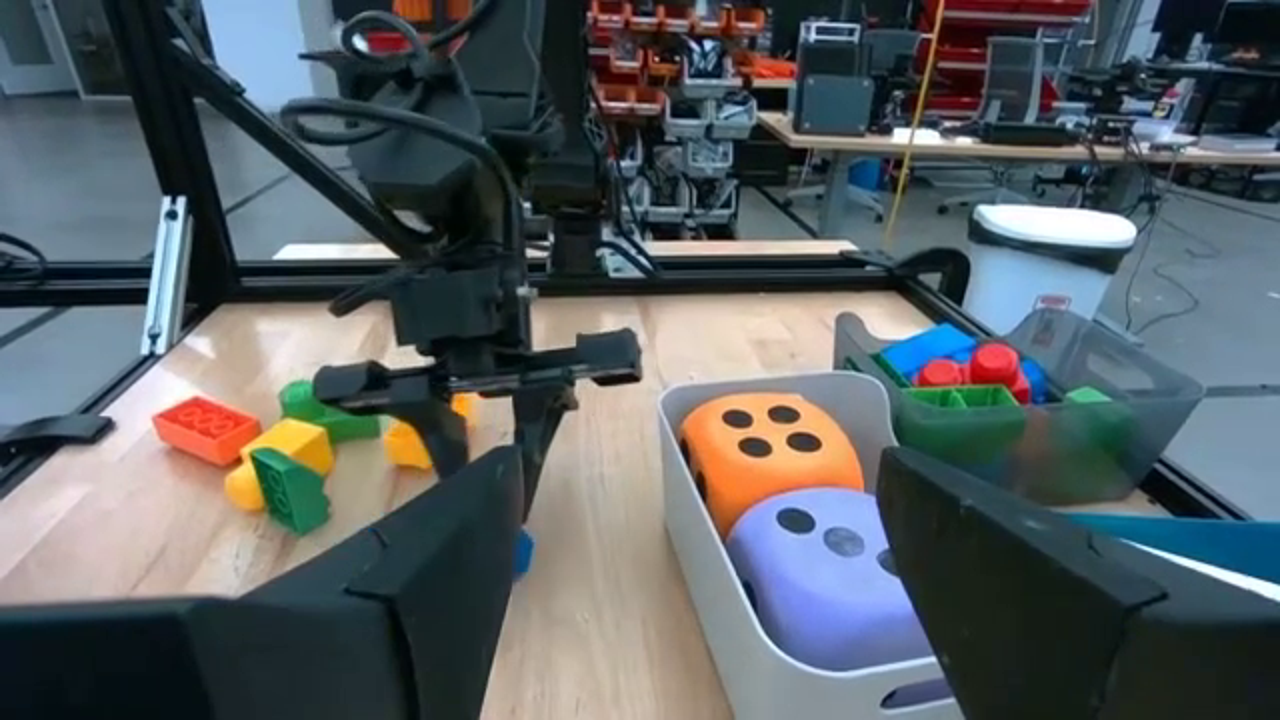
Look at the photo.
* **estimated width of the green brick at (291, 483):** 3.3 centimeters
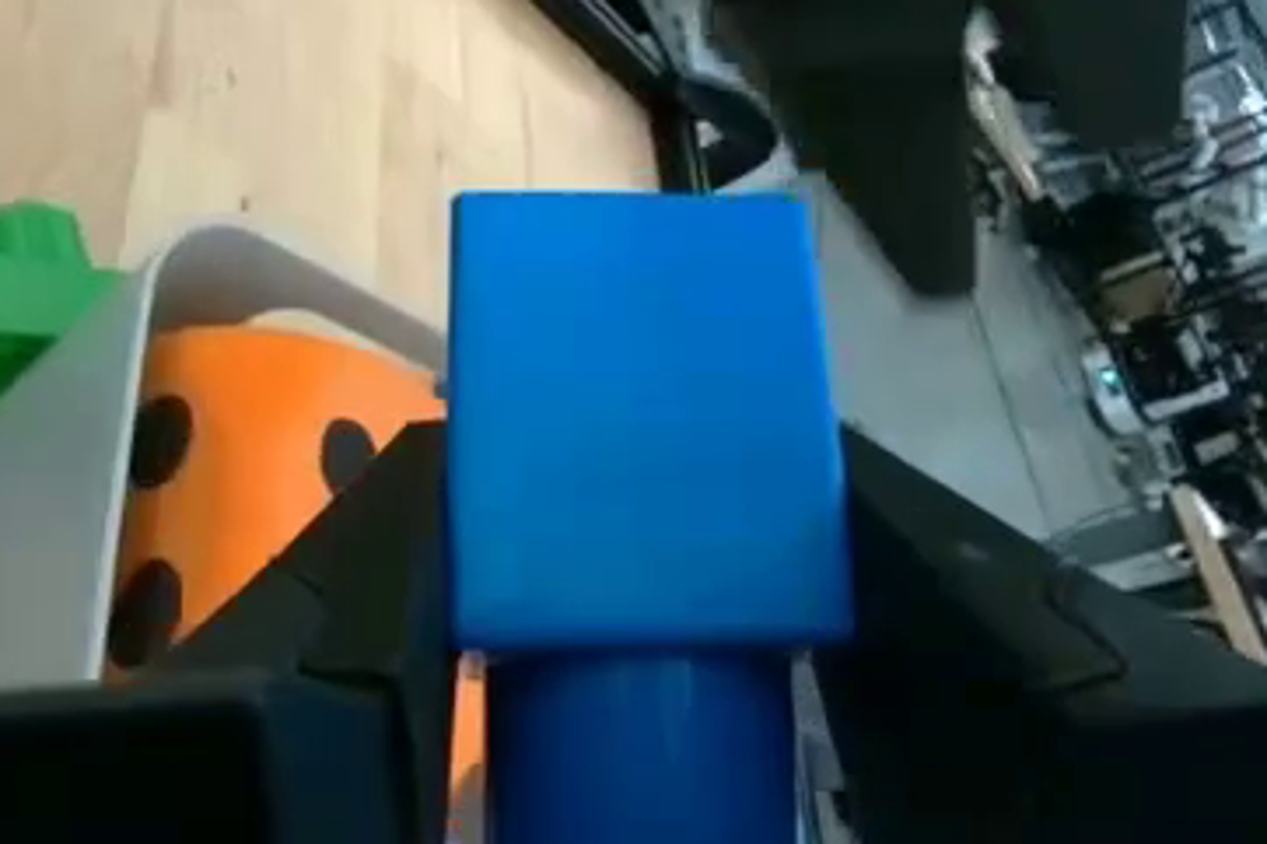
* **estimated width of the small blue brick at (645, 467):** 3.2 centimeters
